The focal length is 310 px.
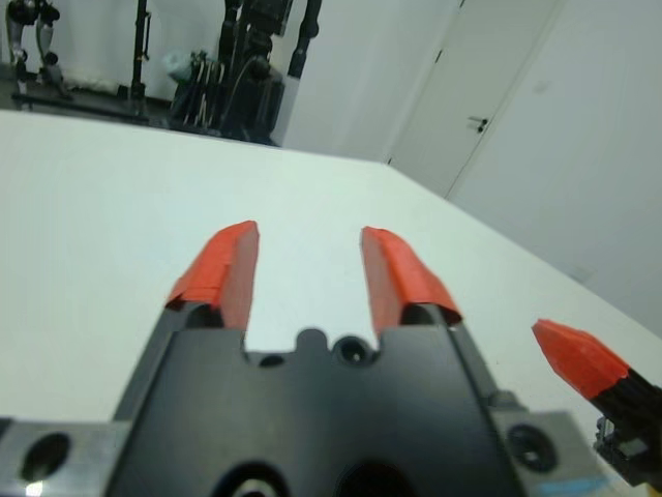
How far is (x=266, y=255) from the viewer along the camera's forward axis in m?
0.35

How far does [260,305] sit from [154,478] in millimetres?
236

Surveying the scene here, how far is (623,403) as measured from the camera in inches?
6.84

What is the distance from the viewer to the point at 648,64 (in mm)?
1407

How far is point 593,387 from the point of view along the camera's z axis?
0.588 ft

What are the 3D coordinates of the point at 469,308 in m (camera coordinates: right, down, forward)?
(0.200, 0.060, 0.395)

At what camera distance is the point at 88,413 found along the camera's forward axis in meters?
0.17

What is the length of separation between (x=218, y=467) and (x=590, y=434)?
0.37m

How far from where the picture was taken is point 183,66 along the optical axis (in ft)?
7.01

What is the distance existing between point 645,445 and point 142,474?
26.3 centimetres

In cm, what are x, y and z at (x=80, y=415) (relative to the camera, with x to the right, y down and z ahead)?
(-12.4, 8.3, 16.5)

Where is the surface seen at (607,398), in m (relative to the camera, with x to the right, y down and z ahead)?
(0.173, 0.080, 0.176)

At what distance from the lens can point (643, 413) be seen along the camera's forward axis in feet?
0.56

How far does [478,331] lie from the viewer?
1.166 feet

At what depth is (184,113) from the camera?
2.17 meters

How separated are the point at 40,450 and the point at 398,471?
0.192ft
